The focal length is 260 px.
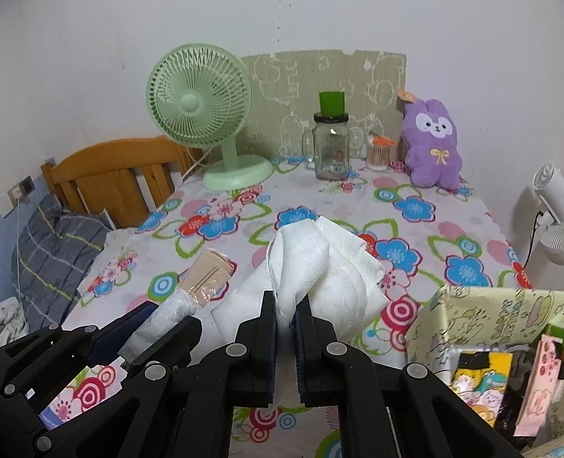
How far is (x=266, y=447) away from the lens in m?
0.17

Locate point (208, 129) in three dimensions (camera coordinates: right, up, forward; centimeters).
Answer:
(-14.0, 19.0, 45.2)

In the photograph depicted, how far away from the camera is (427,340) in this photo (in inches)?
6.55

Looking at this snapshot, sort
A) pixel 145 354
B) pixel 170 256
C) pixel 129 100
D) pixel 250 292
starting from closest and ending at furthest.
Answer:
pixel 145 354, pixel 250 292, pixel 170 256, pixel 129 100

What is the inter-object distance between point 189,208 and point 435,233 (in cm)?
47.4

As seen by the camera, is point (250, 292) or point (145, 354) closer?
point (145, 354)

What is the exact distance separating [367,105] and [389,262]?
42.2 centimetres

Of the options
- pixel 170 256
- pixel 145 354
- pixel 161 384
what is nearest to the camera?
pixel 161 384

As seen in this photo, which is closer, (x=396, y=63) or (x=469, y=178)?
(x=396, y=63)

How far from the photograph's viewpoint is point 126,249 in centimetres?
42.8

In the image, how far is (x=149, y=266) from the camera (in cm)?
38.5

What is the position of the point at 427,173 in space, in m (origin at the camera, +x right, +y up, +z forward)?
(0.307, 0.118, 0.475)

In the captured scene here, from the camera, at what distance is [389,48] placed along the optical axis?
18.16 inches

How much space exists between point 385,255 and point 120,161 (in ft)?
2.85

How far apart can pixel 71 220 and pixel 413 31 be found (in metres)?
1.33

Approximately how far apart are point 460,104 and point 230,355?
2.374ft

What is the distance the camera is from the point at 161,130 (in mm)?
476

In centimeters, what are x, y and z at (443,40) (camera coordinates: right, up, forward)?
(38.4, 45.5, 40.4)

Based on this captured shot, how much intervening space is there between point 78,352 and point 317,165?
0.52 meters

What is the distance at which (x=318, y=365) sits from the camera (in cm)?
7.3

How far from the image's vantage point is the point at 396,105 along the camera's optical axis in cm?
54.2

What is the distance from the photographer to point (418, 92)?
0.51m

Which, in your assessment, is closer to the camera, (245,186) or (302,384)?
(302,384)
